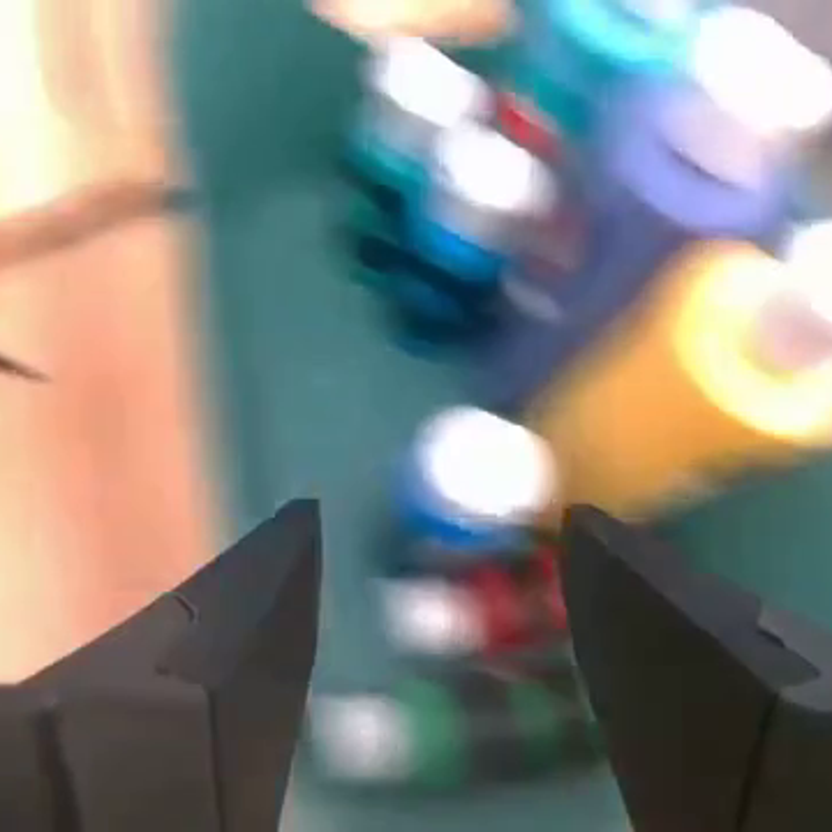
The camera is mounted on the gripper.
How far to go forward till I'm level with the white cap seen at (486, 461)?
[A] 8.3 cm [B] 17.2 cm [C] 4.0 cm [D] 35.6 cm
A
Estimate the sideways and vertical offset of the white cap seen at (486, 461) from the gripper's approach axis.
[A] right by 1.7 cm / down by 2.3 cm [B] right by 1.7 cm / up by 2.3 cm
A
